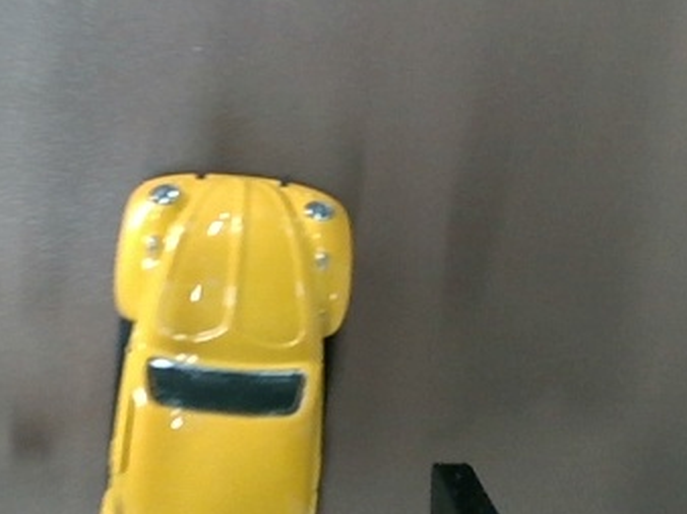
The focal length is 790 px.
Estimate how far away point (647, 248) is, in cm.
17.6
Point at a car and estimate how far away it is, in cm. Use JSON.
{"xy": [220, 405], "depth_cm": 14.7}
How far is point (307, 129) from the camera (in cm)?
17.2
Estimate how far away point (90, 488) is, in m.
0.176
